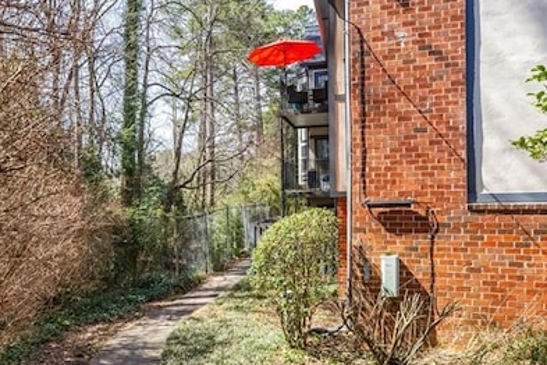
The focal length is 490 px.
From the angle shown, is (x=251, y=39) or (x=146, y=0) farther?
(x=251, y=39)

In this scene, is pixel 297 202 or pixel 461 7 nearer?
pixel 461 7

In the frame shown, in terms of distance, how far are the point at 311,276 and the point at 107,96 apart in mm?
8149

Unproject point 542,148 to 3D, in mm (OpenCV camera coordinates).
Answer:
(2468, -309, 4916)

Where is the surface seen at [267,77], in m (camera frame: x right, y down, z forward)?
(-0.31, -4.66, 22.17)

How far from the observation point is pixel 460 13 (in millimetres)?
5933

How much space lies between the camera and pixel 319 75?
12.0m

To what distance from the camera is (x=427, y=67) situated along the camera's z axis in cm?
598

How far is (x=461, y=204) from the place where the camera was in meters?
5.85

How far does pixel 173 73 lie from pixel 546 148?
1190cm

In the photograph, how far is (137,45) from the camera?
1185cm

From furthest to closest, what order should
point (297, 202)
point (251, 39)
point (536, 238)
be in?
point (251, 39), point (297, 202), point (536, 238)

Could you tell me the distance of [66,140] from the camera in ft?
23.0

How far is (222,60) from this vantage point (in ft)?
65.0

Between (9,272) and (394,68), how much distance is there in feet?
15.6

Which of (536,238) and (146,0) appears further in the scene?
(146,0)

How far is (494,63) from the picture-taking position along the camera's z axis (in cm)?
588

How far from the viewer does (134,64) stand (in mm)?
11692

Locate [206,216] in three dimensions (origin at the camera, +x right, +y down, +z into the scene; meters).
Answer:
(-1.82, 0.92, 13.11)

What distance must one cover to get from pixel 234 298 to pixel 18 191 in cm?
519

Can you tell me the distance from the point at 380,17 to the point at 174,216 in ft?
22.8

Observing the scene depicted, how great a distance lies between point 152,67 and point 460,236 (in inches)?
408

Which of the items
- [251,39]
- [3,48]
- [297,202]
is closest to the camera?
[3,48]
